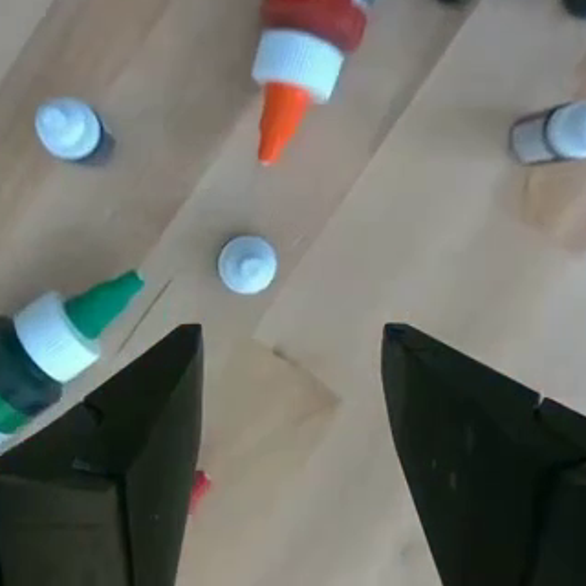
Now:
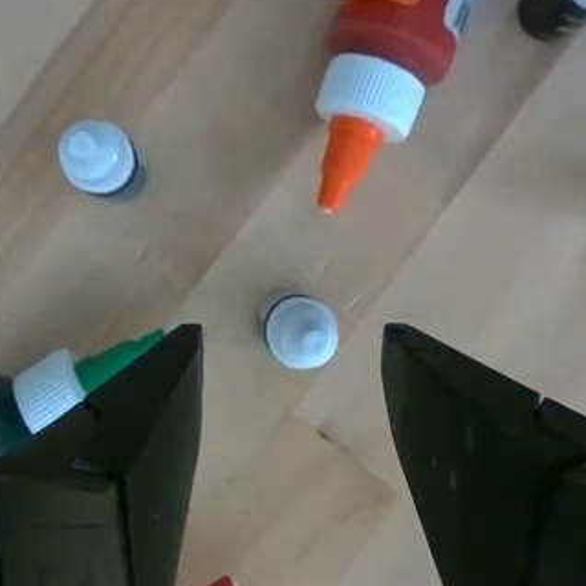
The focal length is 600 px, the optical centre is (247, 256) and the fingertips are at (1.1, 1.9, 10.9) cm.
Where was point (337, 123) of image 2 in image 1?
[270, 89]
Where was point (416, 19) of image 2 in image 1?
out of view
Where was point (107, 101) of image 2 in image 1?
[74, 81]
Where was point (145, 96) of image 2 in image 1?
[109, 73]
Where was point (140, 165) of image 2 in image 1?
[106, 134]
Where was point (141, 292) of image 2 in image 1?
[116, 241]
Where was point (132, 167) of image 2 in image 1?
[99, 136]
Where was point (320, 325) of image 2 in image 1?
[259, 255]
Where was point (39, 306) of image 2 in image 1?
[30, 258]
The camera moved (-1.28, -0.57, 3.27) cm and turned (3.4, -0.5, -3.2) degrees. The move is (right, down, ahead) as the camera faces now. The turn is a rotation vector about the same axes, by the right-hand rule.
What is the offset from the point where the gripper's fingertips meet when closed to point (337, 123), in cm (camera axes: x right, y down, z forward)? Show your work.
Same point in image 1: (270, 89)
Lens distortion: small
Without the rotation = (270, 89) rotated by (-3.4, 0.5, 3.2) degrees = (283, 128)
Parallax in x = 283 - 337 = -54 px
Pixels from centre = 283 - 247 = 36 px
Depth = (focal length × move right - pixels from centre × move ahead) / parallax = (600 × (-1.28) - 36 × 3.27) / (-54) = (-768 - 117.72) / (-54) = -885.72 / (-54) = 16.4 cm
Right of the camera = (x - centre x) × depth / focal length = (337 - 247) × 16.4 / 600 = 2.5 cm
Down from the camera = (y - centre y) × depth / focal length = (123 - 256) × 16.4 / 600 = -3.6 cm
From the fingertips = (right, down, depth) - fingertips = (2.5, -3.6, 16.4) - (1.1, 1.9, 10.9) = (1.4, -5.5, 5.5) cm
Is that point where the fingertips would close? no
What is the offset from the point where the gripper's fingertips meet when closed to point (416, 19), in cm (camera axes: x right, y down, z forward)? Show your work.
Same point in image 1: out of view, so can't triangulate
Depth ≈ 15.1 cm
Right of the camera = (x - centre x) × depth / focal length = (416 - 247) × 15.1 / 600 = 4.3 cm
Down from the camera = (y - centre y) × depth / focal length = (19 - 256) × 15.1 / 600 = -6.0 cm
From the fingertips = (right, down, depth) - fingertips = (4.3, -6.0, 15.1) - (1.1, 1.9, 10.9) = (3.2, -7.9, 4.2) cm
Is that point where the fingertips would close? no
